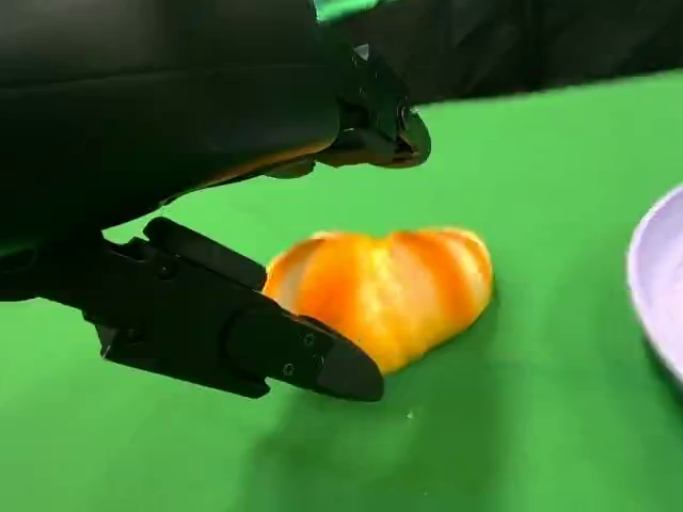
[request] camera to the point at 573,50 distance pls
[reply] 680 millimetres
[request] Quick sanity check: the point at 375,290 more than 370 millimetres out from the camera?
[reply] no
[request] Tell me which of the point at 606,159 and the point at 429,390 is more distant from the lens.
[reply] the point at 606,159
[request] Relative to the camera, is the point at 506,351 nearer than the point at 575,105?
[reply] yes
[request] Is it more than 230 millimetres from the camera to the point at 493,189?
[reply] yes
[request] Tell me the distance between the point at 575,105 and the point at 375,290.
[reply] 312 millimetres
